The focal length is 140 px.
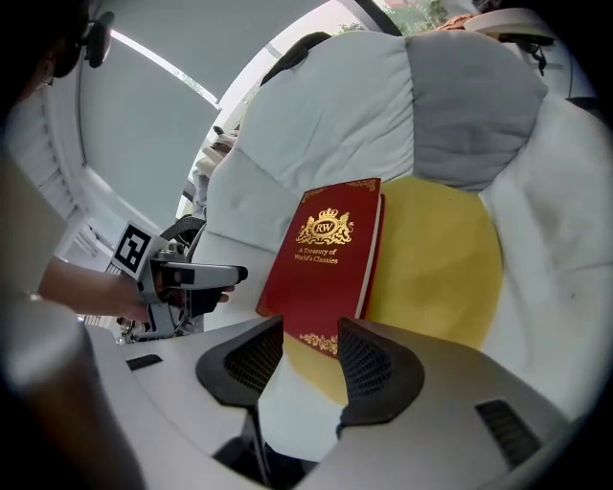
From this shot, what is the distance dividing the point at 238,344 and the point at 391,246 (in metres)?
0.209

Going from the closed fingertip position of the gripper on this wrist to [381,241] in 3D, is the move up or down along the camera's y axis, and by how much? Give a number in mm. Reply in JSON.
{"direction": "up", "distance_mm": 58}

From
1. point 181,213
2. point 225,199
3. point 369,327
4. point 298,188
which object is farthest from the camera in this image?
point 181,213

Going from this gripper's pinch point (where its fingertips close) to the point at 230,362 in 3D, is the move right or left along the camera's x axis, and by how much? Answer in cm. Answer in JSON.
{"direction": "left", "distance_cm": 2.8}

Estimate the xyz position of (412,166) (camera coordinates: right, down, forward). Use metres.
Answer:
(0.193, -0.141, 0.205)

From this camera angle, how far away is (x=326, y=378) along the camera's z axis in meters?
0.169

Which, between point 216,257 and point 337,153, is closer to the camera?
point 337,153

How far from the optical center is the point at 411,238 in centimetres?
17.6

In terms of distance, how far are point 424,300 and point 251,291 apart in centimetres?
31.6

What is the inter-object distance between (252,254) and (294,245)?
159mm

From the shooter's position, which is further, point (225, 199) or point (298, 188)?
point (225, 199)

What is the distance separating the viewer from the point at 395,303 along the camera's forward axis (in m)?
0.155

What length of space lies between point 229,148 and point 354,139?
1.990ft

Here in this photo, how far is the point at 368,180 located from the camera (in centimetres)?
21.5

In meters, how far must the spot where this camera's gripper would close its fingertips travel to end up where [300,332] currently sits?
0.100

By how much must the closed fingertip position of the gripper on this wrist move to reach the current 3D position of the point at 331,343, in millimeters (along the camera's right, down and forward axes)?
(40, 62, 44)

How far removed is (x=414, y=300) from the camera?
14.2cm

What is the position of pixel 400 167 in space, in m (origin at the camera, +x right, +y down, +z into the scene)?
(0.182, -0.147, 0.225)

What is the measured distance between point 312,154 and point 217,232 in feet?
1.067

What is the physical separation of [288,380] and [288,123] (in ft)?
1.672

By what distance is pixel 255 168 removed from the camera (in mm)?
337

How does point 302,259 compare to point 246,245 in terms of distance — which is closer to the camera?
point 302,259

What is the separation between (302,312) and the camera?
193 millimetres

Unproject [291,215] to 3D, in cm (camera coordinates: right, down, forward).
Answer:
(-2.9, -7.2, 35.2)

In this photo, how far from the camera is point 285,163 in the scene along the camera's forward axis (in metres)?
0.306

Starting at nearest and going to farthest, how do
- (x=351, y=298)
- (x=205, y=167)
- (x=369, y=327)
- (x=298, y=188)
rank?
(x=369, y=327), (x=351, y=298), (x=298, y=188), (x=205, y=167)

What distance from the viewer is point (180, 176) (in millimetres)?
858
